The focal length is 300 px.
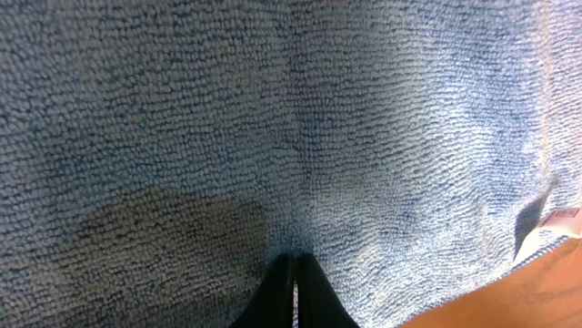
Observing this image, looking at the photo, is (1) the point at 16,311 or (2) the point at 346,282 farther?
(2) the point at 346,282

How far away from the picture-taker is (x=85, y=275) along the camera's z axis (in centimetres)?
6.8

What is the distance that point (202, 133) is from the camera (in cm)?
7.0

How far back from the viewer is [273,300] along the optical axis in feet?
0.209

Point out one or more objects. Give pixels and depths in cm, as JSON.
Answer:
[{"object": "tag", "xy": [563, 219], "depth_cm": 13.9}, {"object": "cloth", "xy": [272, 118], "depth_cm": 7.5}]

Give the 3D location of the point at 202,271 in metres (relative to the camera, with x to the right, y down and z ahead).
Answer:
(-0.024, 0.029, 0.079)

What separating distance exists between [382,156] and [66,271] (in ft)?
0.285

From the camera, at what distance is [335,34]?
7.6 centimetres

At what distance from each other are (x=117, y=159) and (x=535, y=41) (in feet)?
0.438

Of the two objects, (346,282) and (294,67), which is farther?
(346,282)

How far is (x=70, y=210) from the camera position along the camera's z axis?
2.52 inches

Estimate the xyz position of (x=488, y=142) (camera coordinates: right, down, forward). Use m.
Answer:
(0.070, -0.008, 0.106)

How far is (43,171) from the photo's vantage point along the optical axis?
6.1 cm

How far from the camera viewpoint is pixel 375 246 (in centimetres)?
9.9

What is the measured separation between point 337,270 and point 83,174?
0.076 metres

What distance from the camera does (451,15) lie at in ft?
0.285

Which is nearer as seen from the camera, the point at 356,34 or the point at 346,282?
the point at 356,34

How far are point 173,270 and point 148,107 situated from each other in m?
0.041
